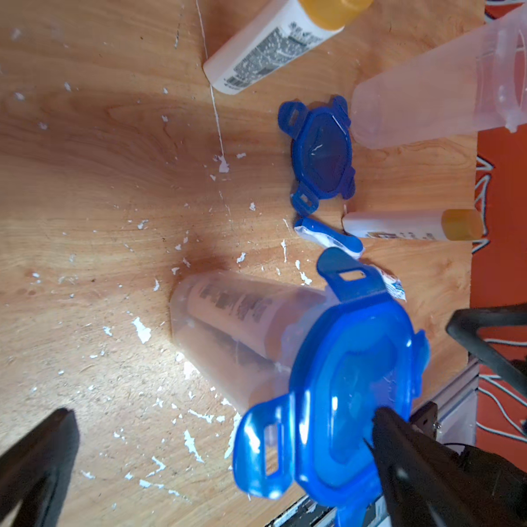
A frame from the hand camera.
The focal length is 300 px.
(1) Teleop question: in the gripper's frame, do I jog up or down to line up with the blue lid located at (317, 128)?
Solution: For pointing at the blue lid located at (317, 128), the required vertical shift in gripper coordinates is up.
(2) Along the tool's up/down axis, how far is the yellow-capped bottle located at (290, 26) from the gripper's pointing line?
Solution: Just 120 mm up.
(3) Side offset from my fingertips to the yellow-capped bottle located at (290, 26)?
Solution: Roughly 37 mm right for the yellow-capped bottle located at (290, 26).
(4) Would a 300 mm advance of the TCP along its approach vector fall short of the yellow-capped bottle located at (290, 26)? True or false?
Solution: False.
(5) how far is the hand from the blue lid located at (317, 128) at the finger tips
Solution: It measures 276 mm.
